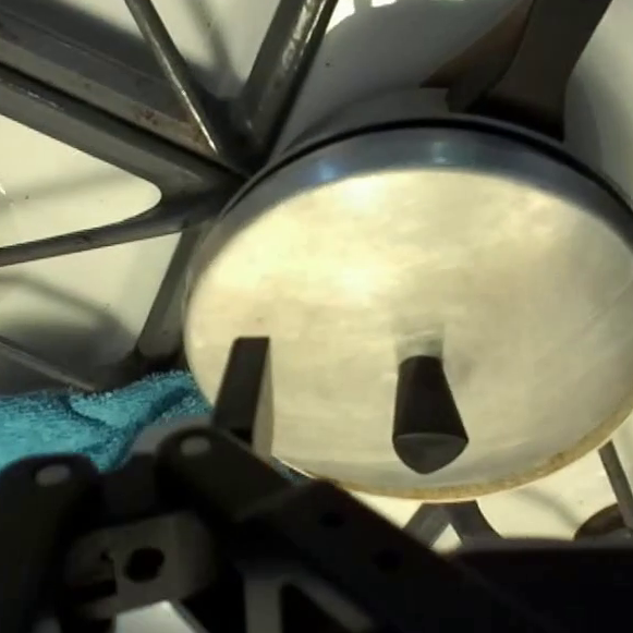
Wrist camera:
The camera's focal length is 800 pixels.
the black knob width across - 1.9 cm
length of the black knob - 3.3 cm
the black knob camera range - 22.3 cm
